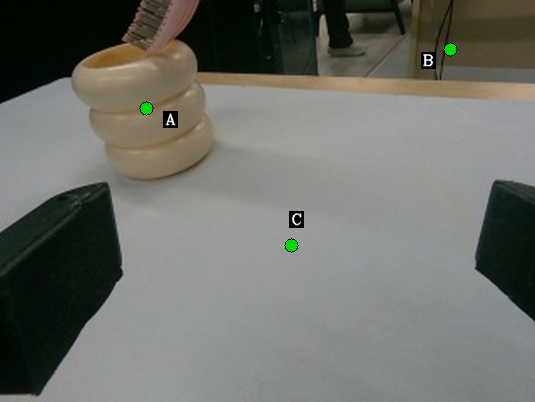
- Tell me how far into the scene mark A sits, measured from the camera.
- Maybe 29.0cm.
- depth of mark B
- I'd say 131.9cm.
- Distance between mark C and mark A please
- Close to 16.1cm.
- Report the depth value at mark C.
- It's about 23.5cm away.
